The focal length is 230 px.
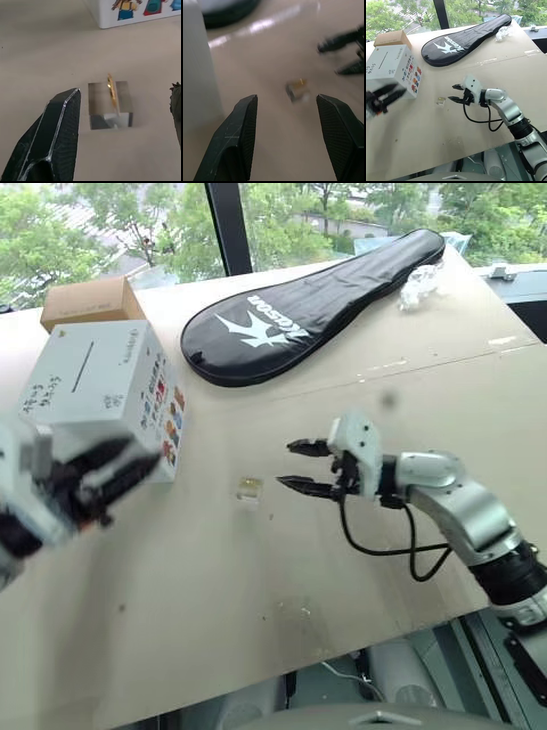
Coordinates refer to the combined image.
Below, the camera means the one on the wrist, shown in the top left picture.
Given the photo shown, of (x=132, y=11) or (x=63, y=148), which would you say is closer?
(x=63, y=148)

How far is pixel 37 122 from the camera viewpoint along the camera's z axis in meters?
0.073

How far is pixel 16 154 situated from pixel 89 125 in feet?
0.298

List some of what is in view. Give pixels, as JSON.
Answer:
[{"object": "clear block", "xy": [109, 106]}]

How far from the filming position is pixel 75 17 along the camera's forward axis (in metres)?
0.262

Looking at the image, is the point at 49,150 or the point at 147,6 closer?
the point at 49,150

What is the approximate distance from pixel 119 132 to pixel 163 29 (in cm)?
14.4

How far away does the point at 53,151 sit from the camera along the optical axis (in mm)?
64

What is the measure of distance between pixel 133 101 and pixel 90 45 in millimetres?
85

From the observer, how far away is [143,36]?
23.1cm

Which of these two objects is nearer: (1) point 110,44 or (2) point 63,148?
(2) point 63,148

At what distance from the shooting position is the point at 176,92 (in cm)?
9.7

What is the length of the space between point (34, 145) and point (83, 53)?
0.523ft

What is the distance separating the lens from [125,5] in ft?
0.743

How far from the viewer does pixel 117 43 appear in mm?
225

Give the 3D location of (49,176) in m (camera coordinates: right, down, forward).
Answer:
(-0.011, 0.024, 0.064)

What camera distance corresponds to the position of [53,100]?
0.267ft

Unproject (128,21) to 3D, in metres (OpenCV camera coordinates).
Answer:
(0.042, -0.076, 0.241)
